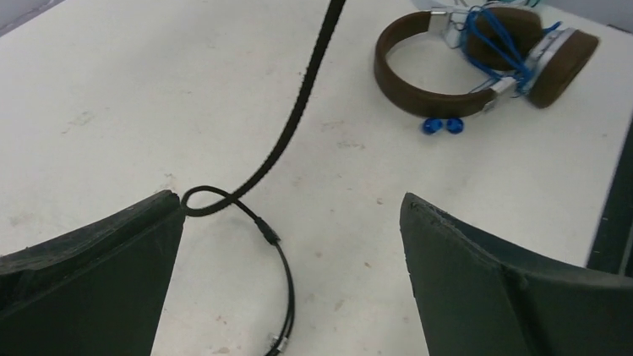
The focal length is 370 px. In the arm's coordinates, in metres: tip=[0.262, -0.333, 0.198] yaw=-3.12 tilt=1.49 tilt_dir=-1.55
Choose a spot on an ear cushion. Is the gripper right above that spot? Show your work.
Ear cushion: at (575, 52)
Where the gripper would land: (291, 305)
Error right in the picture ≈ 0.277 m
Error up in the picture ≈ 0.225 m
Picture right, in the arm's axes = (cos(yaw), sin(yaw)) = (cos(-3.12), sin(-3.12)) = (-1.000, -0.022)
Picture up, in the arm's axes = (-sin(yaw), cos(yaw)) = (0.022, -1.000)
Move = error right × picture right + error up × picture up = 0.277 × (-1.000, -0.022) + 0.225 × (0.022, -1.000) = (-0.272, -0.231) m
Goal = tip + move = (0.262, -0.333) + (-0.272, -0.231) = (-0.010, -0.564) m
Distance to move = √((-0.272)² + (-0.231)²) = 0.357 m
Lined up (within 0.02 m)? 0.357 ≥ 0.02, so no
